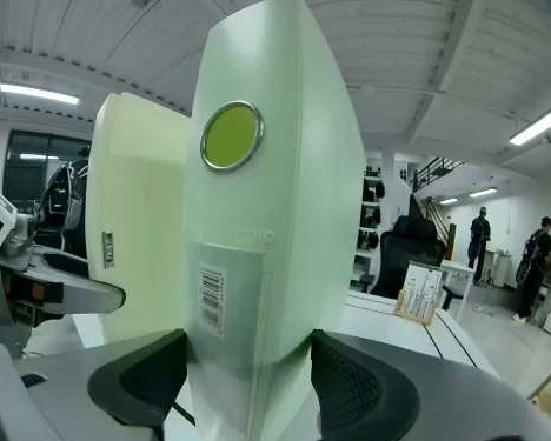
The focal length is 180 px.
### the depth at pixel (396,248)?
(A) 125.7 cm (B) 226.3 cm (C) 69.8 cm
A

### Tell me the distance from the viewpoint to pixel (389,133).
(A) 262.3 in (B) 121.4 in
B

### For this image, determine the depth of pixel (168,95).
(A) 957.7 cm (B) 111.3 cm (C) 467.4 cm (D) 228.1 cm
D

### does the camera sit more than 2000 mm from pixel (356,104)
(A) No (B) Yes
B

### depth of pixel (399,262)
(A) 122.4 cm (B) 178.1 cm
A

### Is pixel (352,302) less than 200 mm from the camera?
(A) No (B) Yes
A

